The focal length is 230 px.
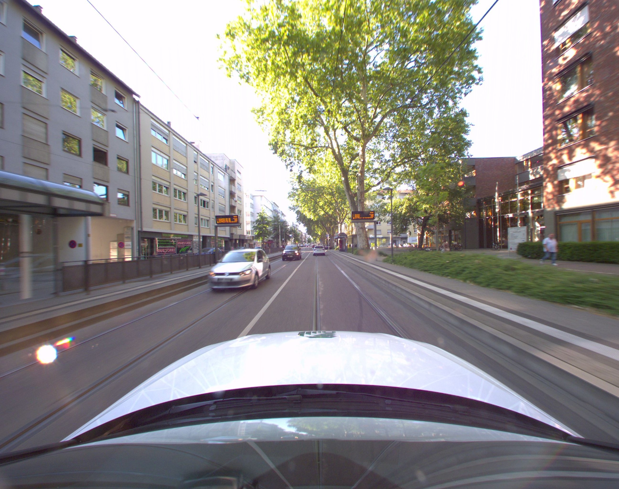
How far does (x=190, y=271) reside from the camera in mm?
12493

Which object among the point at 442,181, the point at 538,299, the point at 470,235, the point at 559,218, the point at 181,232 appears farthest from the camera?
the point at 470,235

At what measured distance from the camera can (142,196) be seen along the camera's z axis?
849 inches

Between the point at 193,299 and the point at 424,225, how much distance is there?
113 ft

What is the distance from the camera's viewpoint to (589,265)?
1115cm

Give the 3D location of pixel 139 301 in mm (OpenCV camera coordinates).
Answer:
(-4684, 1545, 6235)

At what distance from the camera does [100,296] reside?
19.6 ft

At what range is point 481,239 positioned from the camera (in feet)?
112

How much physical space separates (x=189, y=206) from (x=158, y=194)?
228 inches

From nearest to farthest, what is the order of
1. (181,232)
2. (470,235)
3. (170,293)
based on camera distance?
(170,293), (181,232), (470,235)

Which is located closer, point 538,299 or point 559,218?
point 538,299

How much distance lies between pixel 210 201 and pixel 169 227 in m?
11.2

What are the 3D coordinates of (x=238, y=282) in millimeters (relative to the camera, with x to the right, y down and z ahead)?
(-2669, 1385, 8167)

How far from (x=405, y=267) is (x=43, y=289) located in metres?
15.8

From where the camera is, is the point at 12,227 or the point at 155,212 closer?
the point at 12,227

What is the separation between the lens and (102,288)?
761 cm

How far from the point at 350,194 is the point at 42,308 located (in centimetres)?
2372

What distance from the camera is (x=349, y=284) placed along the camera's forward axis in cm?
864

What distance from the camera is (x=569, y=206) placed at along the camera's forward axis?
48.7 ft

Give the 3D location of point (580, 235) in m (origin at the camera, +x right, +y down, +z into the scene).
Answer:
(16.62, -0.46, 14.43)

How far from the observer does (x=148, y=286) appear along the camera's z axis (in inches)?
285

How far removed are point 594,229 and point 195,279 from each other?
2192 centimetres

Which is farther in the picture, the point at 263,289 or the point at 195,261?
the point at 195,261
